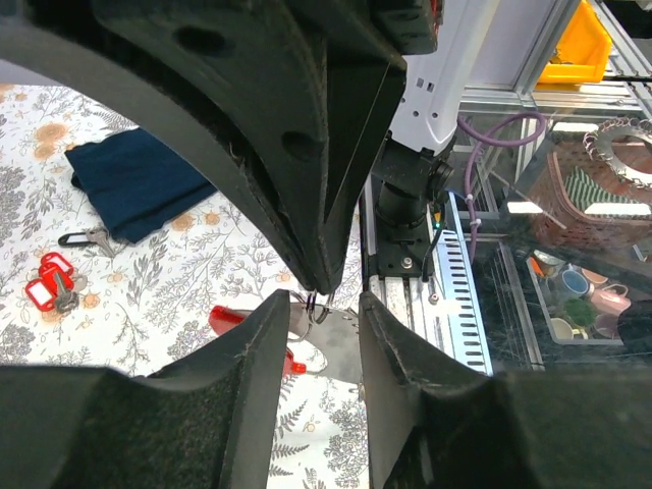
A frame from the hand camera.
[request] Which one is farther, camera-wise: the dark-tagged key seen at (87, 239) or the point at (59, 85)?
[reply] The point at (59, 85).
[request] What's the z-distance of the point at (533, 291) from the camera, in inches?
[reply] 19.2 in.
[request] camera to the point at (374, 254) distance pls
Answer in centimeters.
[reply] 50.7 cm.
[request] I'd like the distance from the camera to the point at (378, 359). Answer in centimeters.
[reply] 8.5 cm.
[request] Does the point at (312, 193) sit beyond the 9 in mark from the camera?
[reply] No.
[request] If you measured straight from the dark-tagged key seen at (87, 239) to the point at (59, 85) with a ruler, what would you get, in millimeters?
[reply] 362 mm.
